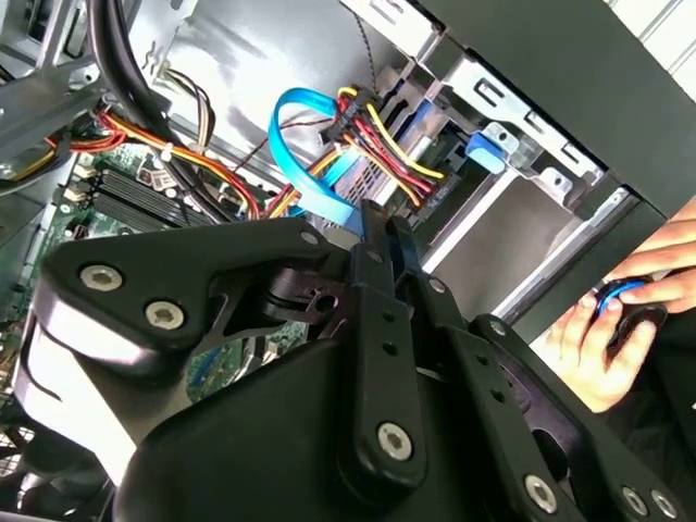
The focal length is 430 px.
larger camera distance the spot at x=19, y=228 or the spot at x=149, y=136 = spot at x=19, y=228
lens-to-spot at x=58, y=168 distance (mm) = 294
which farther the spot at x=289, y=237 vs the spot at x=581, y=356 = spot at x=581, y=356
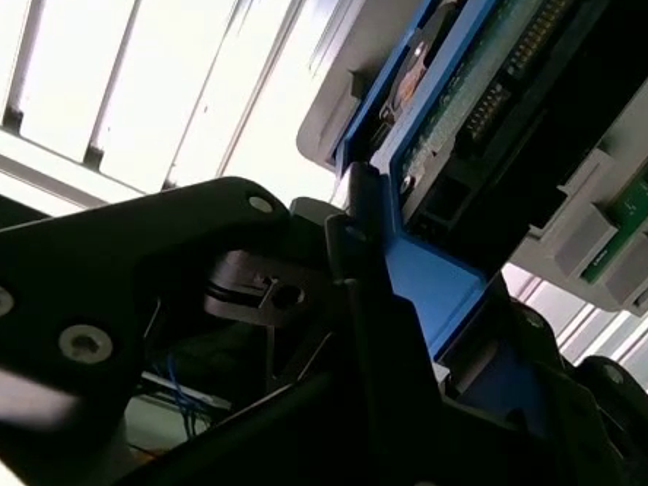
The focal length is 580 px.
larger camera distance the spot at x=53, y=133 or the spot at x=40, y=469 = spot at x=53, y=133
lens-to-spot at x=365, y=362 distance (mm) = 79
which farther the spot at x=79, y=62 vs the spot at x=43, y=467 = spot at x=79, y=62
